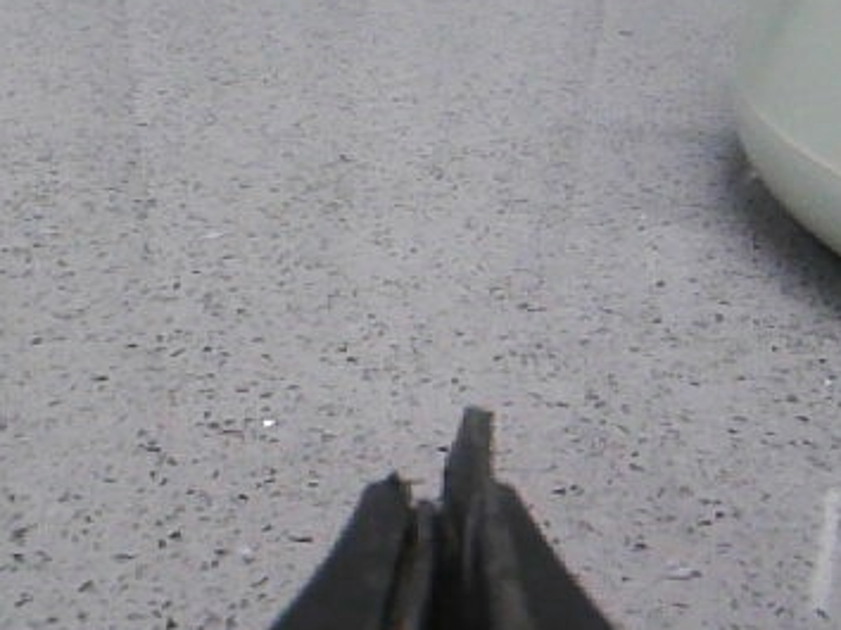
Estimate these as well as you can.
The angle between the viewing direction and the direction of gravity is 59°.
